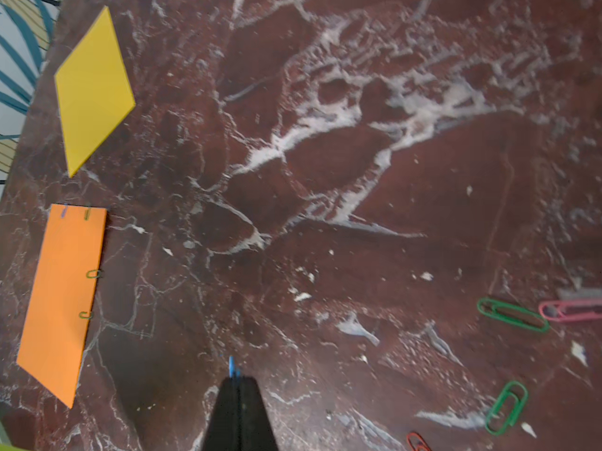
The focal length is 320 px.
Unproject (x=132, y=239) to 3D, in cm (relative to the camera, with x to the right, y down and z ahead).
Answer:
(-18.2, 1.4, 31.5)

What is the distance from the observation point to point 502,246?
0.636ft

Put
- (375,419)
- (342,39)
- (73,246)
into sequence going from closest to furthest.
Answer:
(375,419)
(342,39)
(73,246)

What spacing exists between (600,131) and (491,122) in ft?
0.14

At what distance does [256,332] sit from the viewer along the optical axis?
24.1 cm

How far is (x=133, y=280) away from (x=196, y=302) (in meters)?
0.09

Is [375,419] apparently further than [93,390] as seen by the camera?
No

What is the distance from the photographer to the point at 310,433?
21.5 centimetres

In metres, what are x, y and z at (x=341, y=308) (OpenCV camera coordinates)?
(0.024, 0.050, 0.220)

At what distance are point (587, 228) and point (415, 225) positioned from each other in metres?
0.07

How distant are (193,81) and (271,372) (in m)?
0.27

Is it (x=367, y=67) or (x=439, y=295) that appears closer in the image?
(x=439, y=295)

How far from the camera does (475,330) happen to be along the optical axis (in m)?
0.19

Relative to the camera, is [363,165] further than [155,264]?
No

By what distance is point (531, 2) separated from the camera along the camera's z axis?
8.13 inches

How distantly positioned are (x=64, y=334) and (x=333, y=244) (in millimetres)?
341

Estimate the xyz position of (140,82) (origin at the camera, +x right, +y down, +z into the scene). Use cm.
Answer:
(-19.8, -16.5, 35.4)

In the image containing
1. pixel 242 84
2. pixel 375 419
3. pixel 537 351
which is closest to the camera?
pixel 537 351

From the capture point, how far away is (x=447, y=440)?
0.621ft

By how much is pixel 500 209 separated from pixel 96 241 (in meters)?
0.37

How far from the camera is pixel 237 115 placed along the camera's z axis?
28.1 centimetres

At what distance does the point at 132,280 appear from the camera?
305 mm

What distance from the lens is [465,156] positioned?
0.21 m
